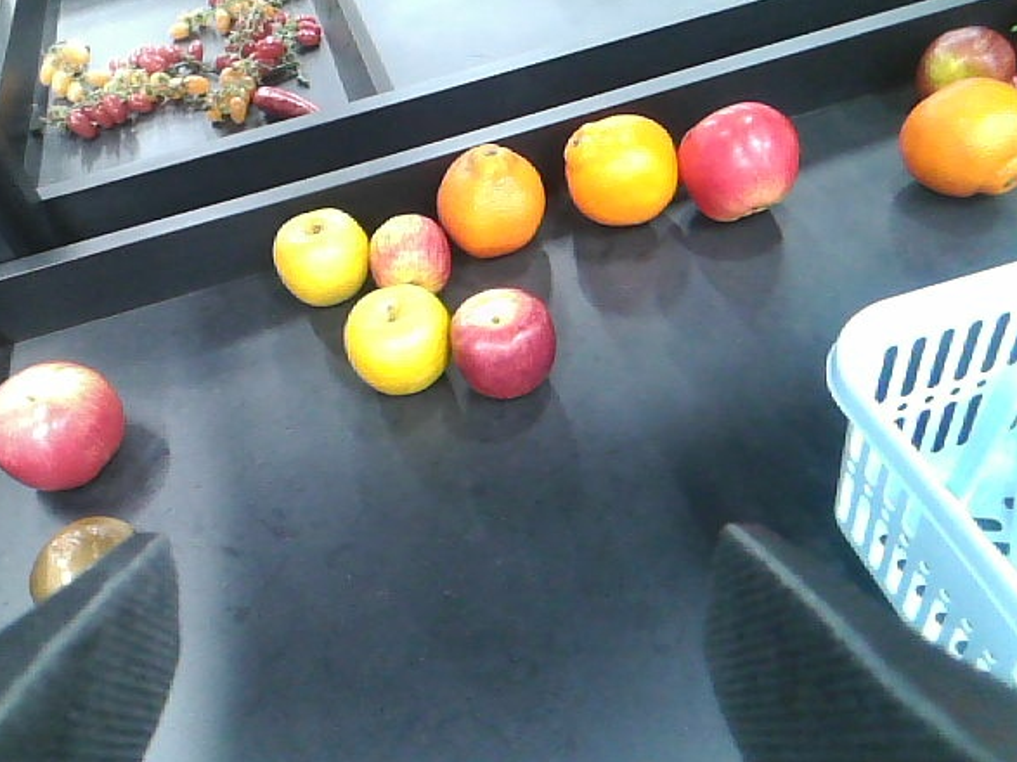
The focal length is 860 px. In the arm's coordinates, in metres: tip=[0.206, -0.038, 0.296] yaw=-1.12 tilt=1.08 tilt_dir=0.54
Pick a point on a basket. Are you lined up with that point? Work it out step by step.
Basket: pixel (926, 361)
Where the gripper would land if it went straight down: below the image
Error right in the image ~ 0.221 m
Error up in the image ~ 0.243 m
Image right, in the arm's axes = (cos(yaw), sin(yaw)) = (cos(-1.12), sin(-1.12)) = (0.436, -0.900)
Image up, in the arm's axes = (-sin(yaw), cos(yaw)) = (0.900, 0.436)
Move = error right * image right + error up * image up = 0.221 * (0.436, -0.900) + 0.243 * (0.900, 0.436) = (0.315, -0.093) m
New position = tip + move = (0.206, -0.038) + (0.315, -0.093) = (0.521, -0.131) m
Distance to move = sqrt(0.315**2 + (-0.093)**2) = 0.328 m
Lined up (within 0.02 m)? 0.328 >= 0.02, so no
